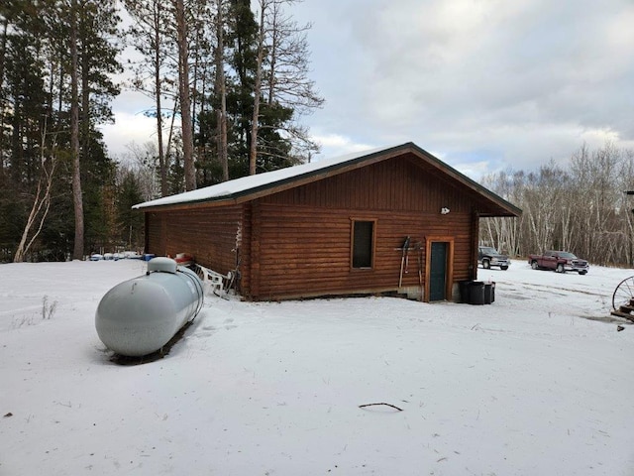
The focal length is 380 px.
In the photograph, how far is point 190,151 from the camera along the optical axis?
749 inches

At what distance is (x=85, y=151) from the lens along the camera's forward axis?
72.4ft

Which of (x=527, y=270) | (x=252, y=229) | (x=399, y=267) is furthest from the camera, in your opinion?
(x=527, y=270)

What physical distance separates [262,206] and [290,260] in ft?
5.14

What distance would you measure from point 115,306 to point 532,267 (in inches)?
1082

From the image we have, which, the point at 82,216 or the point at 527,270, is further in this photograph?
the point at 527,270

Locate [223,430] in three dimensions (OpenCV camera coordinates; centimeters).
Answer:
(-85, 175, 343)

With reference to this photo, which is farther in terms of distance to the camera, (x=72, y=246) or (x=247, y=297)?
(x=72, y=246)

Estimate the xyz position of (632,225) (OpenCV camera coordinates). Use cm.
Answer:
(2756, -108, 3300)

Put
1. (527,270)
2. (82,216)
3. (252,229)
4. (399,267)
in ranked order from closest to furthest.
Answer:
(252,229) → (399,267) → (82,216) → (527,270)

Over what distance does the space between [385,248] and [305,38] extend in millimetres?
14746

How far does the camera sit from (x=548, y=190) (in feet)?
132

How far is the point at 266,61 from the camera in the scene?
22406mm

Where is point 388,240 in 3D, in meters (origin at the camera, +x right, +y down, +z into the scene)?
(2.13, 0.07, 11.20)

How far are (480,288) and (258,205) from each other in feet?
25.7

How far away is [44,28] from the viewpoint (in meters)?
4.53

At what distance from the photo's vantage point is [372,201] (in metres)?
10.8

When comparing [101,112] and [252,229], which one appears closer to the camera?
[252,229]

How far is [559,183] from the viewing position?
133ft

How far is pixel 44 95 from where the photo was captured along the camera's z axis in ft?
71.6

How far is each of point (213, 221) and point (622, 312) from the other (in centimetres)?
1182

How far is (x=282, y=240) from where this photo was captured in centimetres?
952

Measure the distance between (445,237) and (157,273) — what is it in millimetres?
9077
